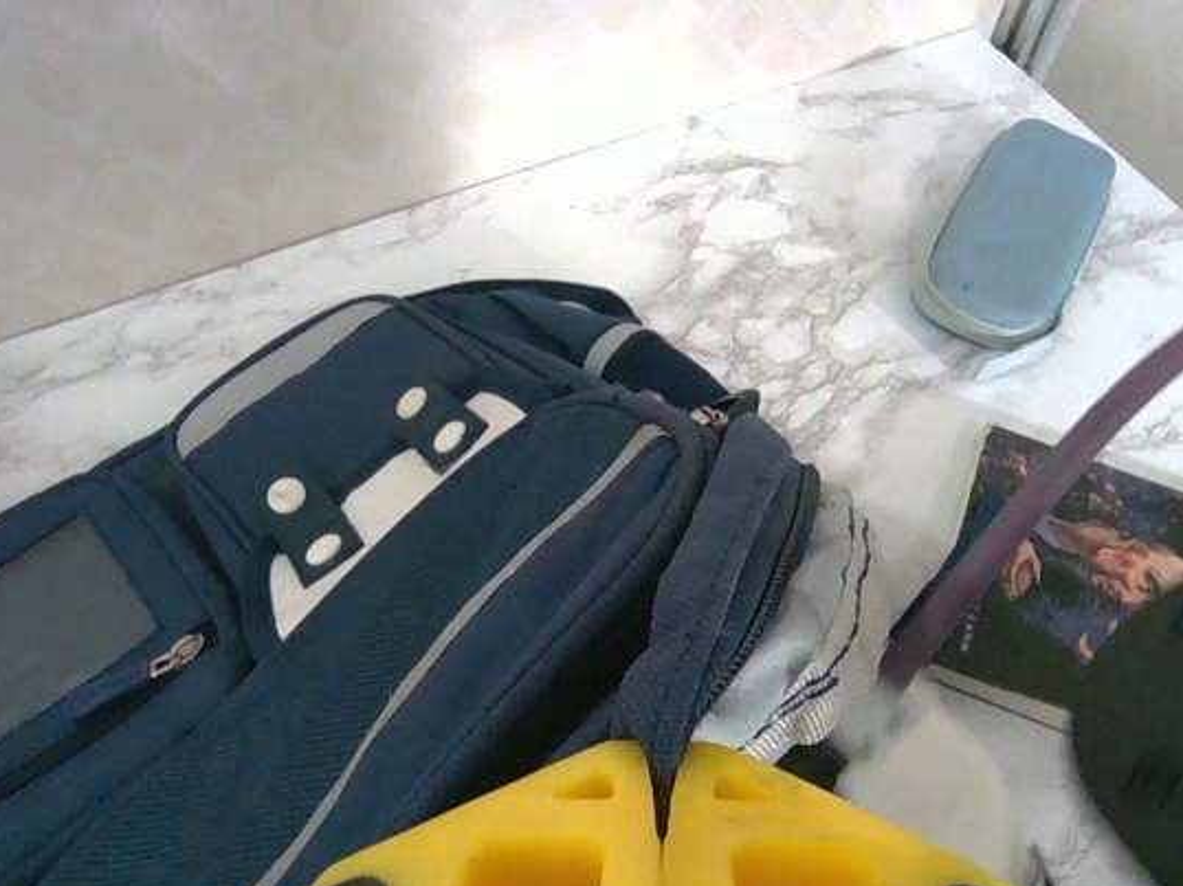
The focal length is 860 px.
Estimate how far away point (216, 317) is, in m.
0.480
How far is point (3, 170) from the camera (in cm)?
39.7
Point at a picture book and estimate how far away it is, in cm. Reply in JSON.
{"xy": [1120, 552], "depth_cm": 41.9}
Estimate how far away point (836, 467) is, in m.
0.453
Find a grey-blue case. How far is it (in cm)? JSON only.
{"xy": [1021, 216], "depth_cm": 50.3}
